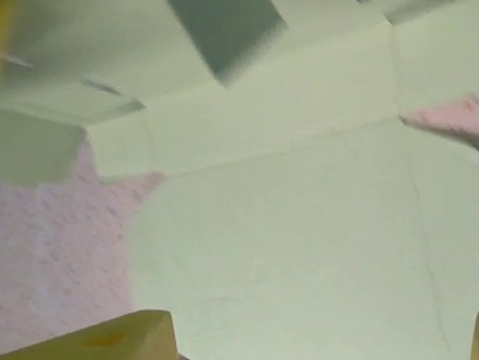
How far forward until the jaws are level with the paper box seen at x=326, y=224 (mm)? Roughly is fine. Return JSON.

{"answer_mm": 133}

what sideways move puts the gripper in line with the paper box seen at x=326, y=224 (mm)? Roughly is fine. Return JSON. Use signs: + is right.

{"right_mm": 3}

